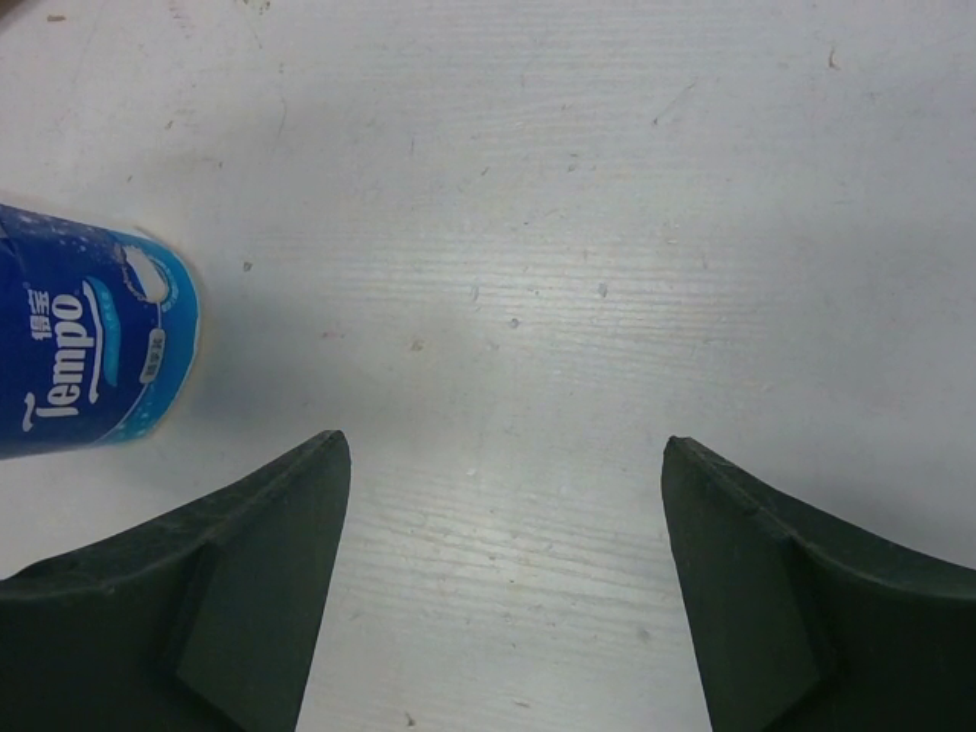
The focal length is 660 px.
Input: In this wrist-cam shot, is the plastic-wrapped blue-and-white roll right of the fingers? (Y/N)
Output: N
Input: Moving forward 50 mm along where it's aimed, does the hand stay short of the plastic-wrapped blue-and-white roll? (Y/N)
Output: Y
